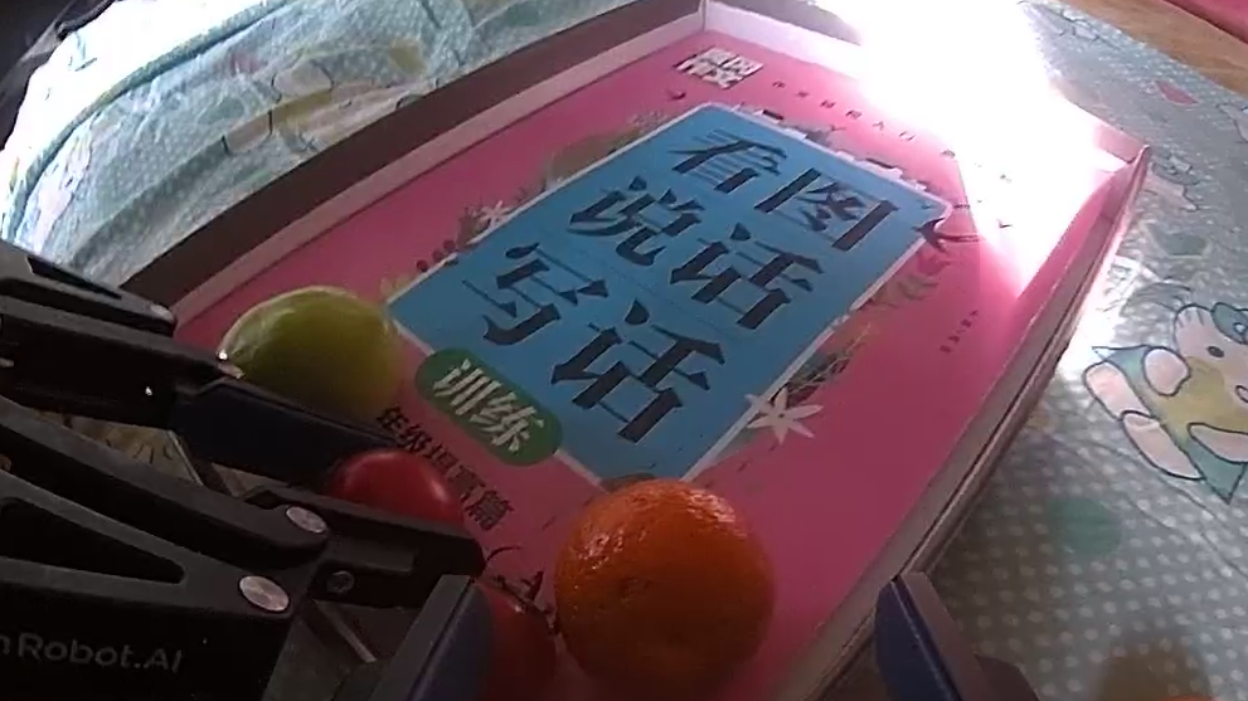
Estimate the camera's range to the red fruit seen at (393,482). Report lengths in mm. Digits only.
150
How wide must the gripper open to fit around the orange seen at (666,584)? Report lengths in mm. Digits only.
40
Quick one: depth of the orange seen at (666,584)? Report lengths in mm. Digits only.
132
